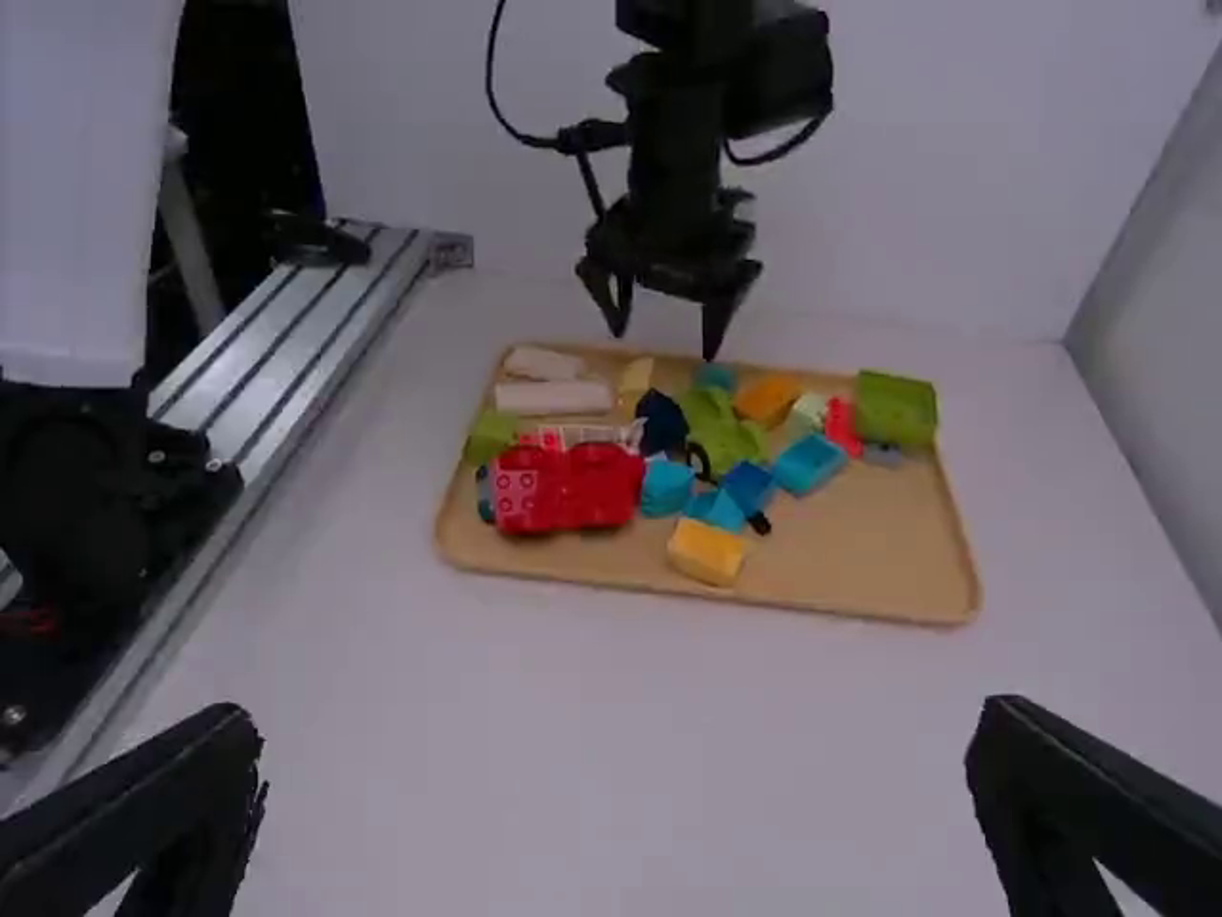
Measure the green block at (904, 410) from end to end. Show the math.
Actual span ≈ 6.2 cm
Edges: (856, 403), (936, 415)
Apparent span = √((936 - 856)² + (415 - 403)²) = 81 px
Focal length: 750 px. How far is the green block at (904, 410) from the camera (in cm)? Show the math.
Depth = focal length · actual span / apparent span = 750 · 6.2 / 81 = 57.4 cm
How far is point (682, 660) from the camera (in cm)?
46.7
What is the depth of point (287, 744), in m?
0.411
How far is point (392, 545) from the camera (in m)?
0.519
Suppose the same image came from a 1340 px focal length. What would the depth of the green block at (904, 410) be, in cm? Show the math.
Depth = focal length · actual span / apparent span = 1340 · 6.2 / 81 = 102.6 cm
